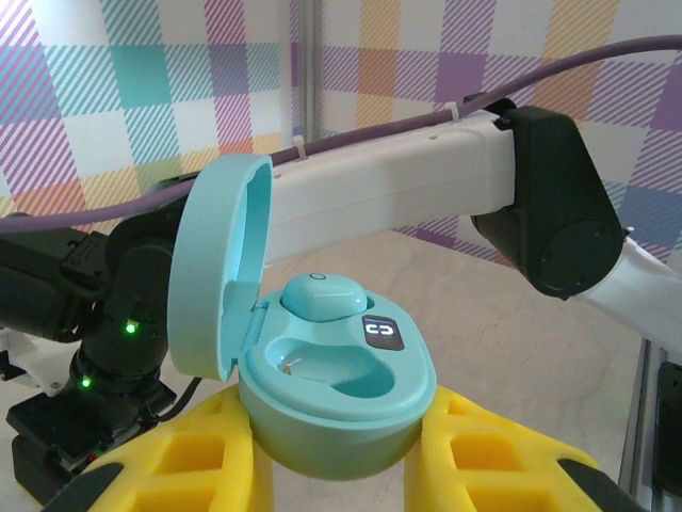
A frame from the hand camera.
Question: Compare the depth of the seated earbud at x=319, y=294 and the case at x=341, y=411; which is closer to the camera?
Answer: The case.

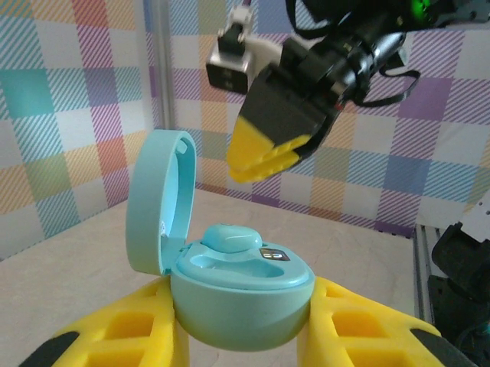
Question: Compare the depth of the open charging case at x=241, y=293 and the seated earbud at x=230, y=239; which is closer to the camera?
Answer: The open charging case.

